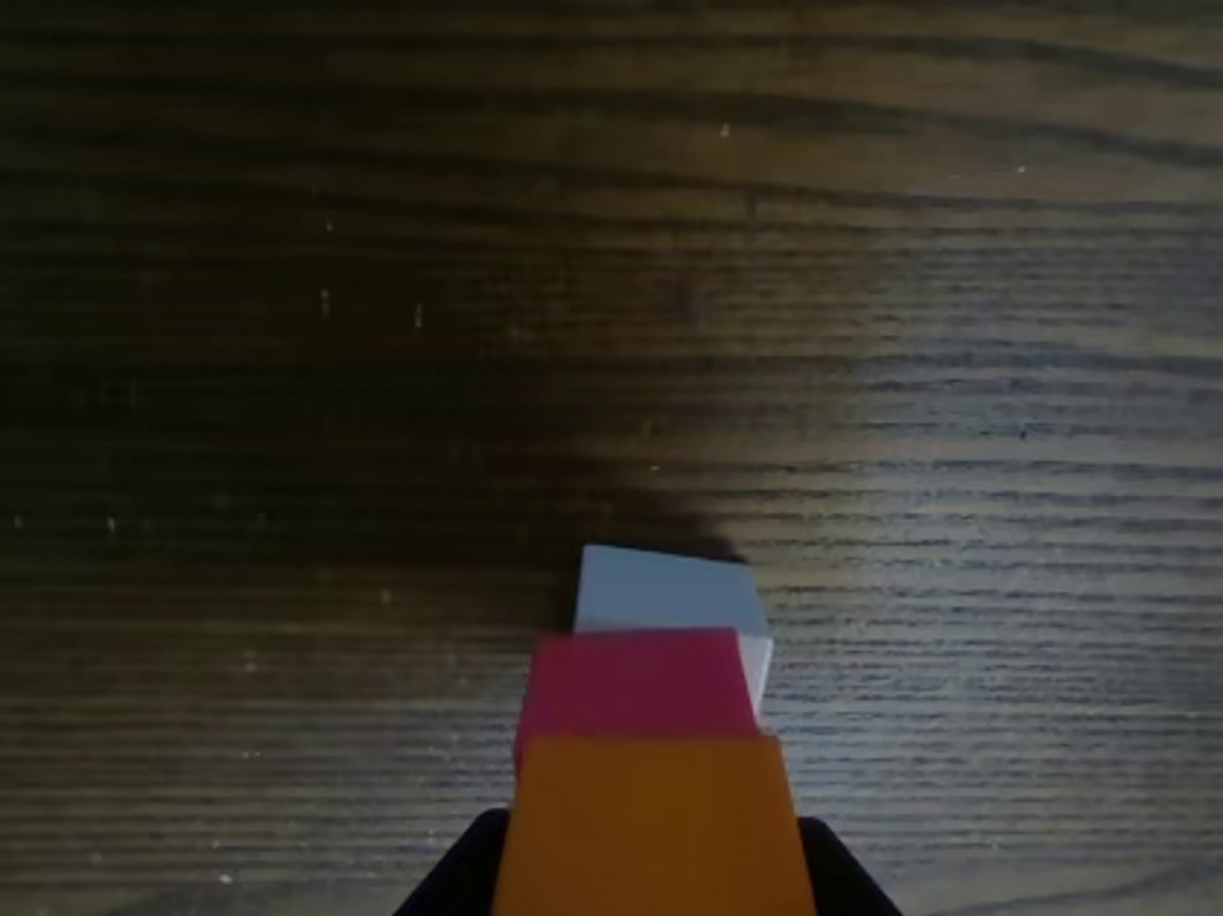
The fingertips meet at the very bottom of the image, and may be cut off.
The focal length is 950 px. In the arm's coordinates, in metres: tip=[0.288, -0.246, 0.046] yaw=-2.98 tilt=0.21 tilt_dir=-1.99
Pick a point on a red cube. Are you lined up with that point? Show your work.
Red cube: pixel (640, 692)
Spot straight below the gripper: (644, 877)
Error right in the picture ~ 0.000 m
Error up in the picture ~ 0.013 m
Picture right, in the arm's axes = (cos(yaw), sin(yaw)) = (cos(-2.98), sin(-2.98)) = (-0.987, -0.161)
Picture up, in the arm's axes = (-sin(yaw), cos(yaw)) = (0.161, -0.987)
Move = error right * picture right + error up * picture up = 0.000 * (-0.987, -0.161) + 0.013 * (0.161, -0.987) = (0.002, -0.013) m
New position = tip + move = (0.288, -0.246) + (0.002, -0.013) = (0.290, -0.259) m
Distance to move = sqrt(0.002**2 + (-0.013)**2) = 0.013 m
Lined up (within 0.02 m)? 0.013 < 0.02, so yes
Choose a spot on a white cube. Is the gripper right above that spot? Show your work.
White cube: pixel (675, 593)
Spot straight below the gripper: (644, 877)
Error right in the picture ~ 0.006 m
Error up in the picture ~ 0.014 m
Picture right, in the arm's axes = (cos(yaw), sin(yaw)) = (cos(-2.98), sin(-2.98)) = (-0.987, -0.161)
Picture up, in the arm's axes = (-sin(yaw), cos(yaw)) = (0.161, -0.987)
Move = error right * picture right + error up * picture up = 0.006 * (-0.987, -0.161) + 0.014 * (0.161, -0.987) = (-0.004, -0.015) m
New position = tip + move = (0.288, -0.246) + (-0.004, -0.015) = (0.284, -0.261) m
Distance to move = sqrt((-0.004)**2 + (-0.015)**2) = 0.016 m
Lined up (within 0.02 m)? 0.016 < 0.02, so yes
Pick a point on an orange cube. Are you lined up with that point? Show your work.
Orange cube: pixel (649, 873)
Spot straight below the gripper: (644, 877)
Error right in the picture ~ 0.000 m
Error up in the picture ~ 0.012 m
Picture right, in the arm's axes = (cos(yaw), sin(yaw)) = (cos(-2.98), sin(-2.98)) = (-0.987, -0.161)
Picture up, in the arm's axes = (-sin(yaw), cos(yaw)) = (0.161, -0.987)
Move = error right * picture right + error up * picture up = 0.000 * (-0.987, -0.161) + 0.012 * (0.161, -0.987) = (0.002, -0.012) m
New position = tip + move = (0.288, -0.246) + (0.002, -0.012) = (0.290, -0.258) m
Distance to move = sqrt(0.002**2 + (-0.012)**2) = 0.012 m
Lined up (within 0.02 m)? 0.012 < 0.02, so yes
